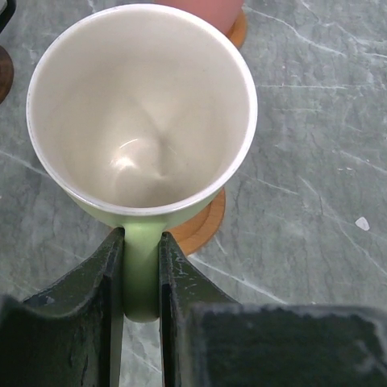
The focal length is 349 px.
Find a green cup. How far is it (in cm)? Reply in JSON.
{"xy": [139, 112], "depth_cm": 17.4}
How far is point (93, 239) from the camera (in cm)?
25.5
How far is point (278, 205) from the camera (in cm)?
25.7
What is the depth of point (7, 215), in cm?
26.5
